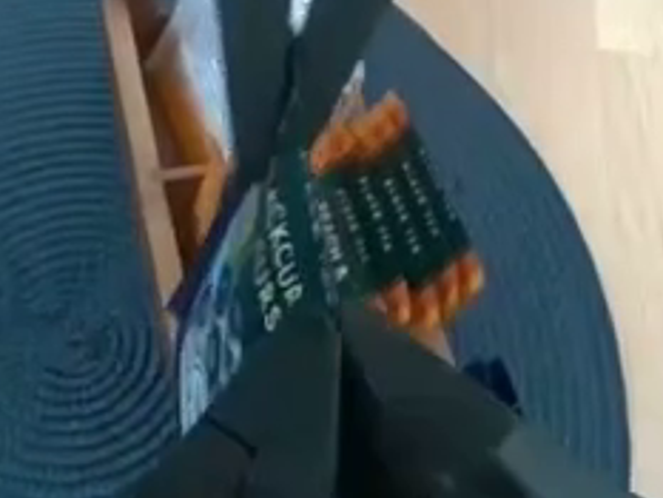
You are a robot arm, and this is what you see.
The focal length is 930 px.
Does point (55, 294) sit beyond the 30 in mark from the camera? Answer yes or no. No
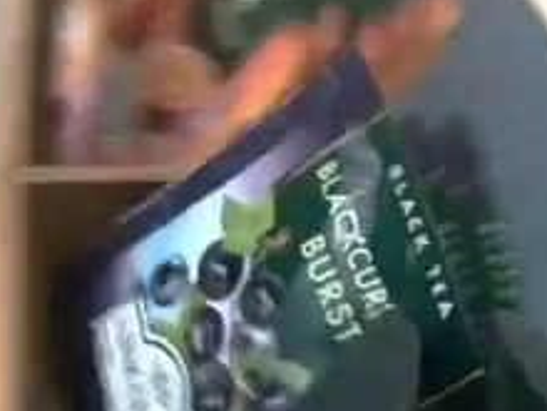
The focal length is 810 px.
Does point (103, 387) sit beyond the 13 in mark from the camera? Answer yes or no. No
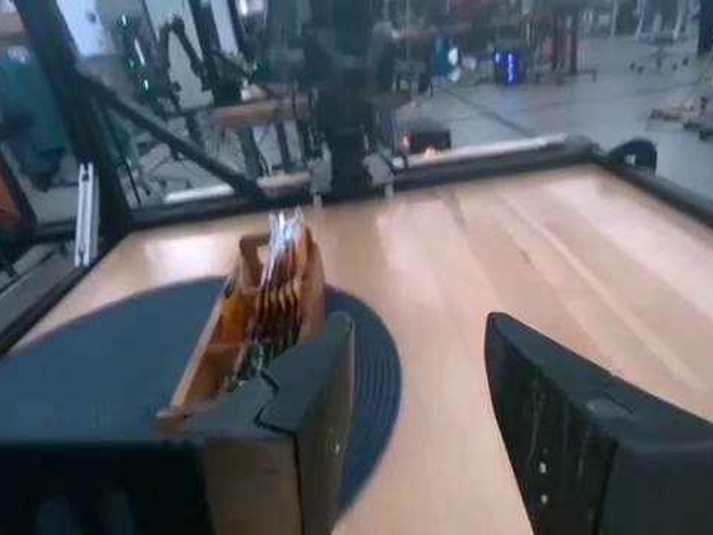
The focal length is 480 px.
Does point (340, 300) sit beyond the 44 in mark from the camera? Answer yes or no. No
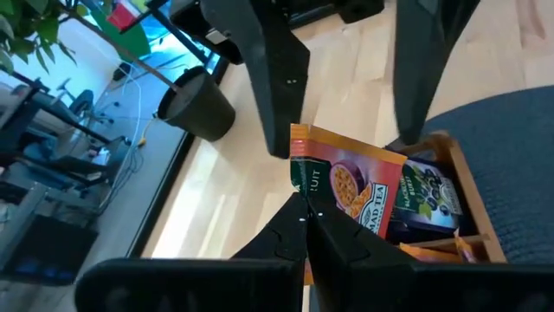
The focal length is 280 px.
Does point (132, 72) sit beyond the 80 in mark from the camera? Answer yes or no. Yes
